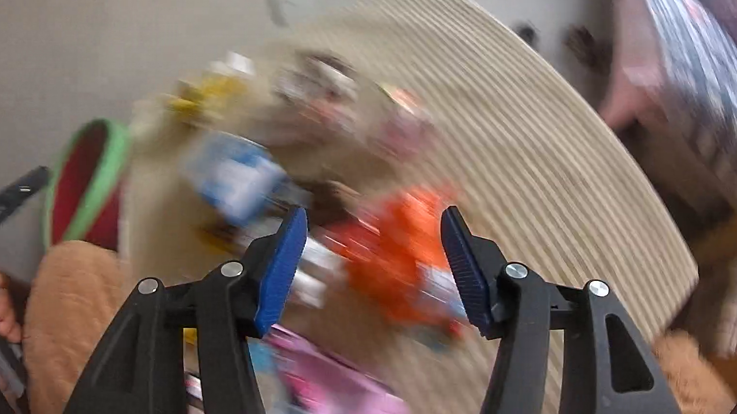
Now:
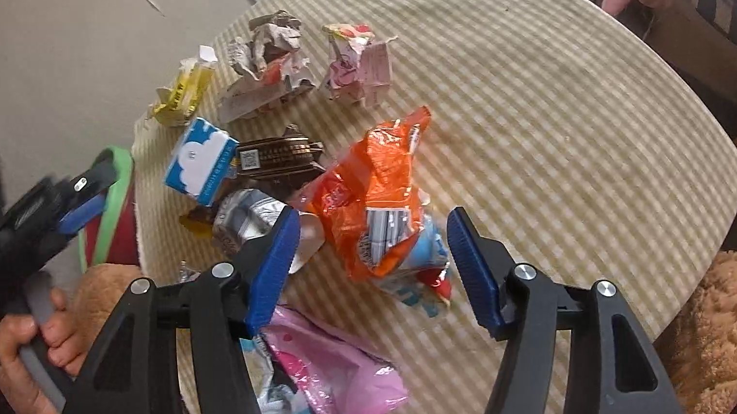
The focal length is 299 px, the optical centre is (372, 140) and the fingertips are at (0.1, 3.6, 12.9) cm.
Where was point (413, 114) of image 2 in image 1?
[438, 183]
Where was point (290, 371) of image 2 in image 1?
[300, 393]
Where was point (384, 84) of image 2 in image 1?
[416, 149]
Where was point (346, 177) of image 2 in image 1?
[378, 229]
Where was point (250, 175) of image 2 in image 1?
[281, 204]
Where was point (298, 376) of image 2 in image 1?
[308, 397]
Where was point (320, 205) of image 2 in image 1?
[350, 250]
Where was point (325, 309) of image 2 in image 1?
[338, 341]
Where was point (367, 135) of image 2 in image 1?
[399, 195]
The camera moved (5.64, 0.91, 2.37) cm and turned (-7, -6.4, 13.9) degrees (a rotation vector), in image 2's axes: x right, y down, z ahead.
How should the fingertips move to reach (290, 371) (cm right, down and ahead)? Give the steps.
Match in image 1: (300, 393)
Lens distortion: too large to triangulate
Estimated depth ≈ 12.2 cm
Right of the camera ≈ -4.5 cm
Down from the camera ≈ 12.7 cm
Offset = (right, down, depth) − fingertips = (-4.5, 12.7, 12.2) − (0.1, 3.6, 12.9) = (-4.6, 9.1, -0.7) cm
Is that point where the fingertips would close? no
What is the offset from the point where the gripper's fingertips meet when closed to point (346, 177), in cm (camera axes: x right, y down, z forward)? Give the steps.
Match in image 1: (378, 229)
Lens distortion: small
Corrected for the turn = (378, 229) rotated by (7, 6.4, -13.9) degrees = (427, 184)
Disparity in x = 427 − 346 = 81 px
Pixels from centre = 427 − 372 = 55 px
Depth = (focal length × move right − pixels from centre × move ahead) / disparity = (299 × 5.64 − 55 × 2.37) / 81 = (1686.36 − 130.35) / 81 = 1556.01 / 81 = 19.2 cm
Right of the camera = (x − centre x) × depth / focal length = (346 − 372) × 19.2 / 299 = -1.7 cm
Down from the camera = (y − centre y) × depth / focal length = (177 − 140) × 19.2 / 299 = 2.4 cm
Offset = (right, down, depth) − fingertips = (-1.7, 2.4, 19.2) − (0.1, 3.6, 12.9) = (-1.8, -1.2, 6.3) cm
Is that point where the fingertips would close? no
